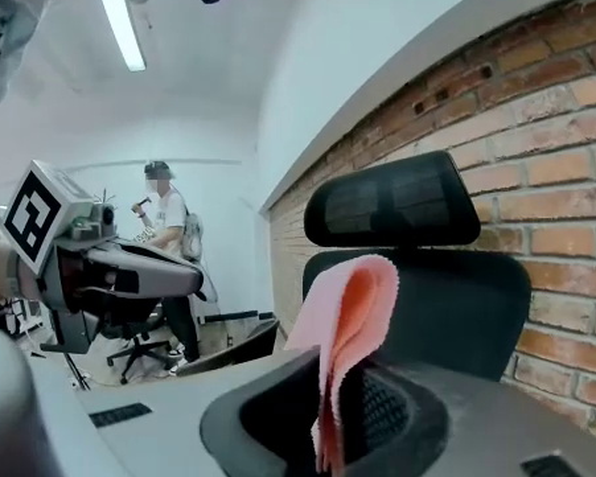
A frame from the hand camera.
Give me the difference in range between the surface at (217, 259) and the surface at (331, 91), the first being farther. In centimetres, please. Answer: About 193.7 cm.
i need the depth for the surface at (493, 250)
In centimetres, please. Answer: About 26.8 cm.
What depth would a depth sensor at the camera report for the surface at (424, 165) in centimetres? Answer: About 28.9 cm.
Camera-to-surface at (325, 164) range in centimetres? Answer: About 97.7 cm.
depth from camera for the surface at (394, 216)
In centimetres, please. Answer: About 35.0 cm.
How far is the surface at (172, 317) away from the surface at (217, 259) in centimetres? Answer: About 110.2 cm.
Is the camera more than 90 cm away from the surface at (172, 317)? Yes or no? Answer: Yes.
